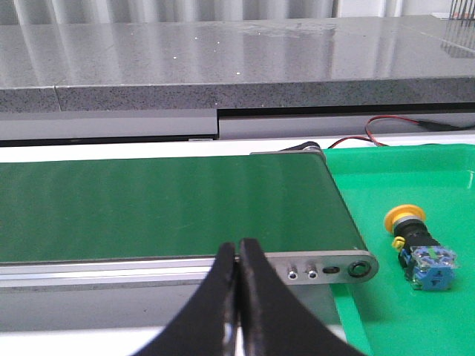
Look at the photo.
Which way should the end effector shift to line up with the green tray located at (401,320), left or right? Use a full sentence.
With respect to the fingers, the green tray located at (401,320) is located on the right.

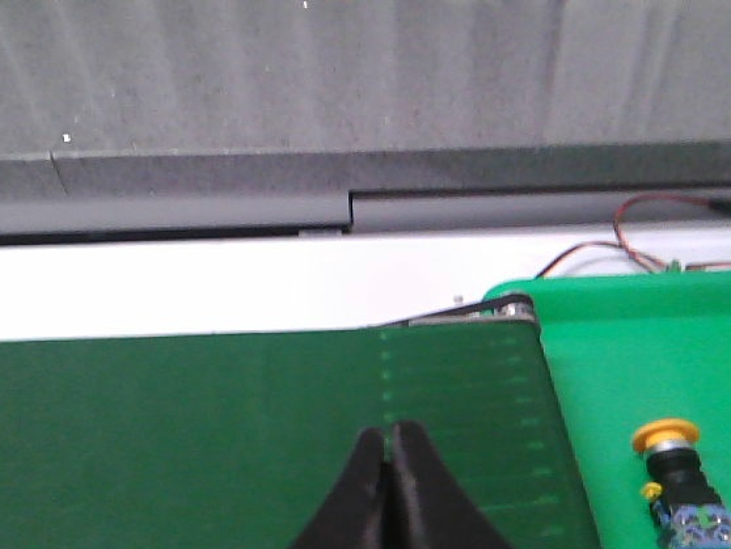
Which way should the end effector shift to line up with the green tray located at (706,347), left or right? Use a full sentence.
With respect to the fingers, the green tray located at (706,347) is located on the right.

